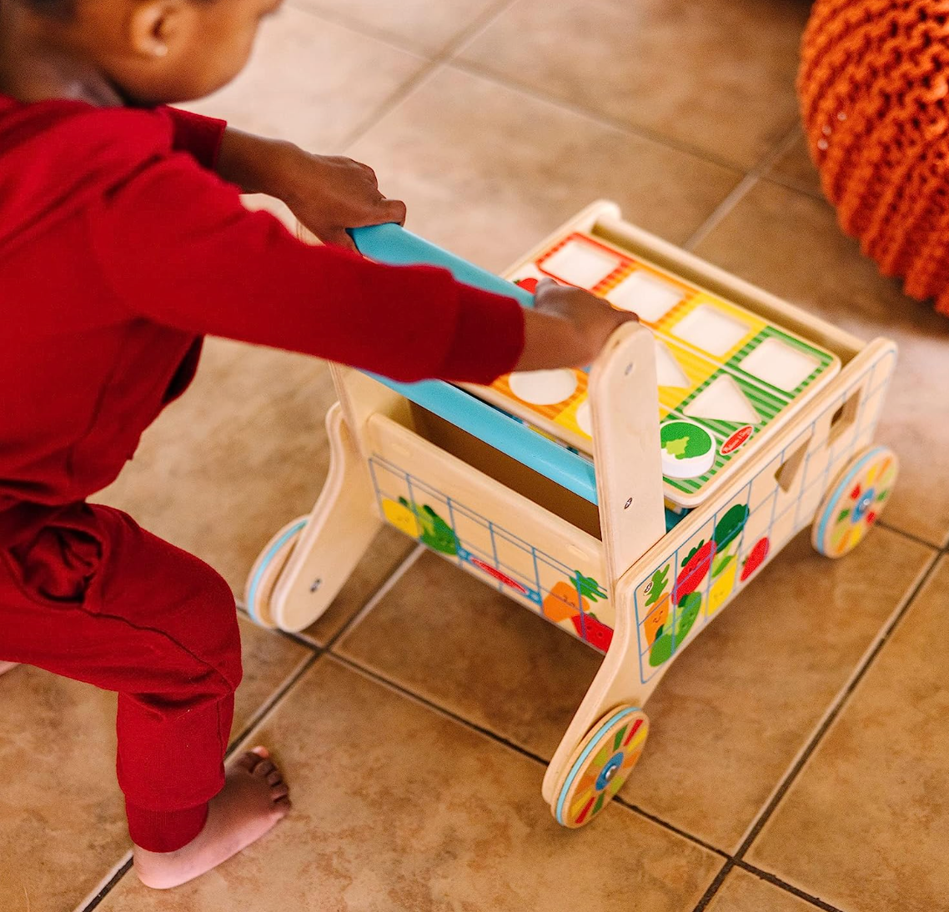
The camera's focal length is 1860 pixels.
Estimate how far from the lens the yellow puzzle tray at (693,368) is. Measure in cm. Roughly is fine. 124
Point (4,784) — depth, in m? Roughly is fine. 1.30
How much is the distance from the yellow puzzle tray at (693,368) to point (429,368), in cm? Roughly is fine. 32
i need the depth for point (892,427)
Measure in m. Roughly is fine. 1.47
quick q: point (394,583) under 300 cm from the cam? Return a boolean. true
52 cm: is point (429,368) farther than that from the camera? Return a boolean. true
